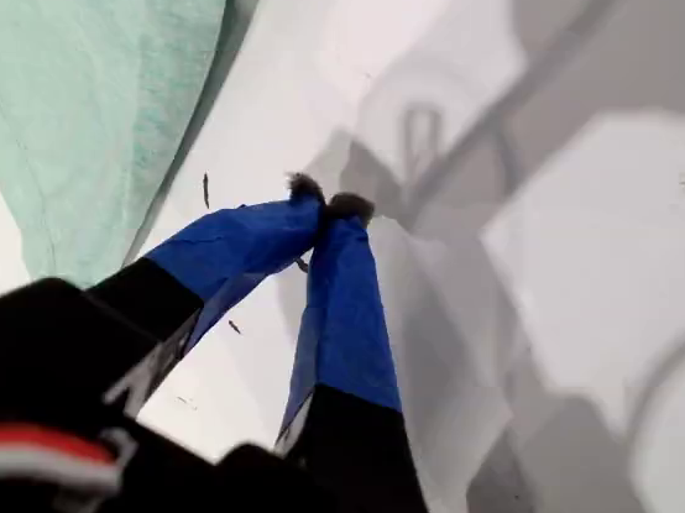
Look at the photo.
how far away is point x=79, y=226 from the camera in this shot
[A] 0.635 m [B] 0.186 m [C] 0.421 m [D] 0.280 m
[D]
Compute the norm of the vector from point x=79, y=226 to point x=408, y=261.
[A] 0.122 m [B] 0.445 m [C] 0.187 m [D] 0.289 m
[C]
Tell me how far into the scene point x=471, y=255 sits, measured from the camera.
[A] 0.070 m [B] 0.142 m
[B]
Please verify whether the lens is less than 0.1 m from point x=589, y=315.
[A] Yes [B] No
[B]
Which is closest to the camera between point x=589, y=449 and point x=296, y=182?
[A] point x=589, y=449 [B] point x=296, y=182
[A]
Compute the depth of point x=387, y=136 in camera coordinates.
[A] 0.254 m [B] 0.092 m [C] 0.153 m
[C]
